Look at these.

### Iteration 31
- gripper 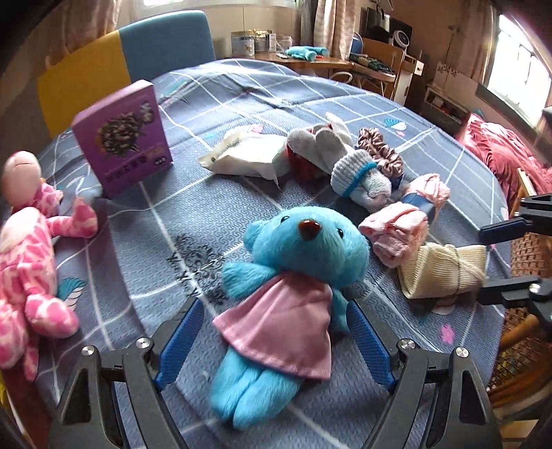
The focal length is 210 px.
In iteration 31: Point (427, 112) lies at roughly 61.1 inches from the camera.
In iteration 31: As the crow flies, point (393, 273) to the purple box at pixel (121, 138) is 12.1 inches.

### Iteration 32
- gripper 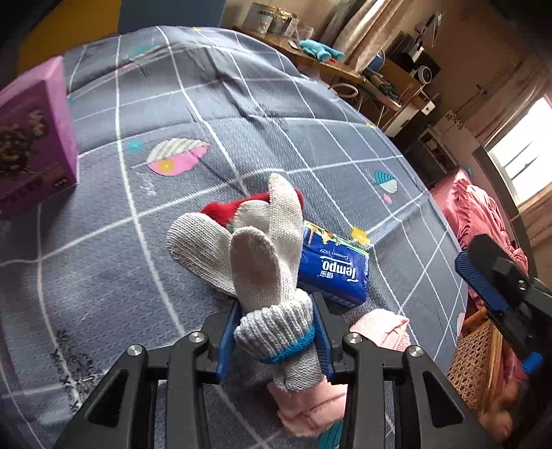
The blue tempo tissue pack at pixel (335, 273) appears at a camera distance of 6.5 inches.
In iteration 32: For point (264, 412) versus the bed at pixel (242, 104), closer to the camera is point (264, 412).
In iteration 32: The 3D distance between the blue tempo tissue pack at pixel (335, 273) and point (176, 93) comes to 12.6 inches.
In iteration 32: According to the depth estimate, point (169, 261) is 5.8 inches from the camera.
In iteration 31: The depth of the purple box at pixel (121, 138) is 6.7 inches.
